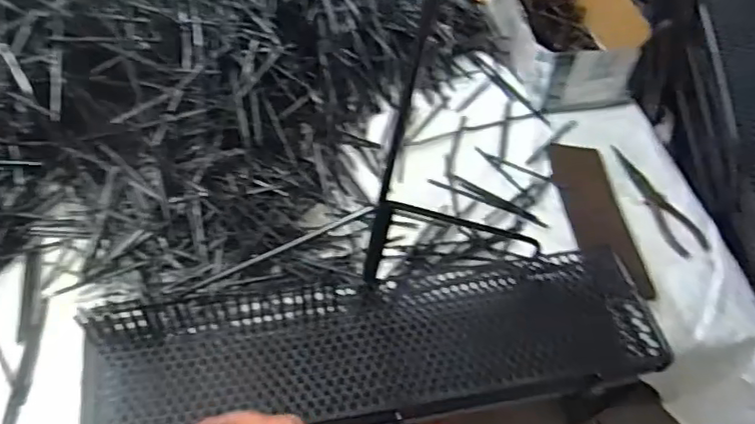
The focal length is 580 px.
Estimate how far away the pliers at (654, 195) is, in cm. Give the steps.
Opposite edges: (611, 150), (710, 249)
True size across the line of sight ≈ 20.4 cm
Size in the image = √((710 − 611)² + (249 − 150)²) = 140 px
Distance from the camera = focal length × true size ÷ size in the image = 580 × 20.4 ÷ 140 = 84.5 cm
